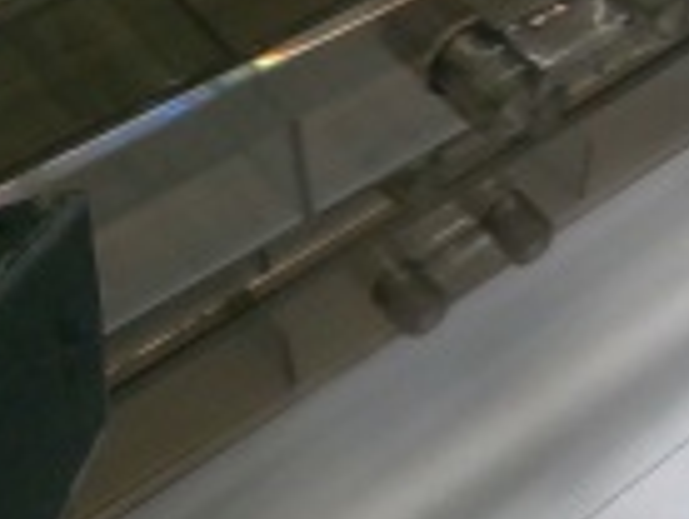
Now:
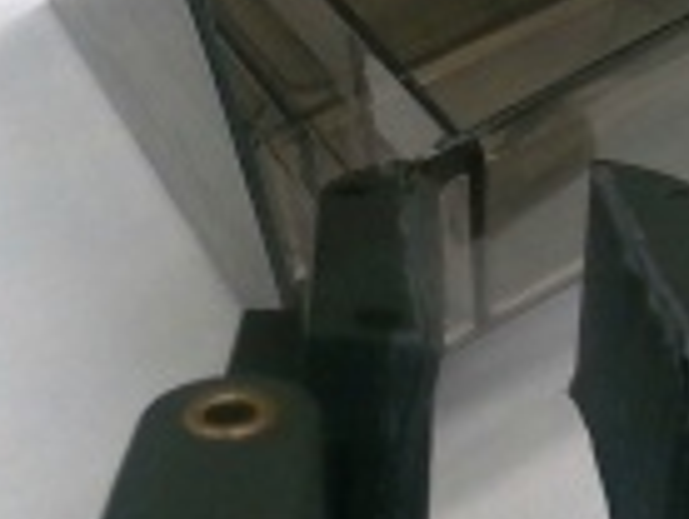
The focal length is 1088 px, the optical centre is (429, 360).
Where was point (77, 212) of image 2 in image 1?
out of view
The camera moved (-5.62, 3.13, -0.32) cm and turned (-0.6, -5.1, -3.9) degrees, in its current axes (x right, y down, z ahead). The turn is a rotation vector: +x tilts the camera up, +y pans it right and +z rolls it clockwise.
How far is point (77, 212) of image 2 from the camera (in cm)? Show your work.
Same point in image 1: out of view, so can't triangulate
Depth ≈ 21.4 cm
